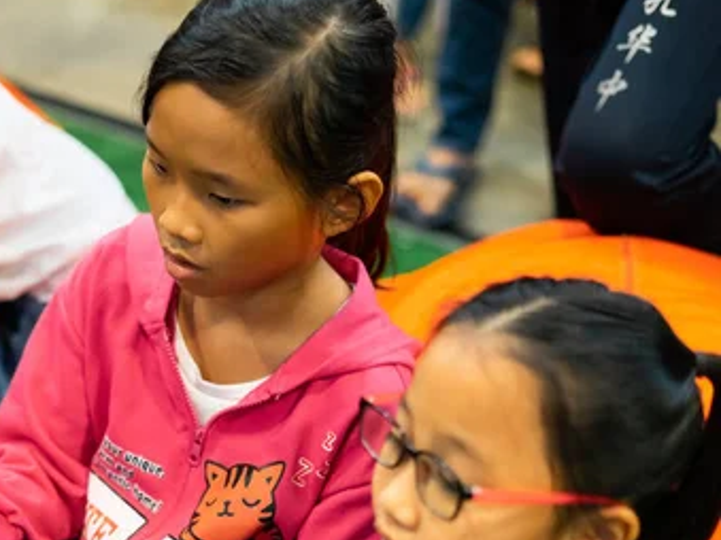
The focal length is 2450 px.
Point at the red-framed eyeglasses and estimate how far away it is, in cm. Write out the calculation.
Location: (443, 477)
Endpoints: (362, 439), (609, 507)
Size in the image = sqrt((609 - 362)**2 + (507 - 439)**2) = 256 px
Actual size ~ 13.6 cm
Depth = focal length * actual size / size in the image = 2450 * 13.6 / 256 = 130.2 cm
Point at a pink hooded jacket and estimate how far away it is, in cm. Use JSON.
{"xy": [198, 481], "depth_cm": 160.7}
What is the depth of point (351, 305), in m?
1.60
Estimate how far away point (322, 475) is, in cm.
157.9
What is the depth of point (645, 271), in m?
1.92
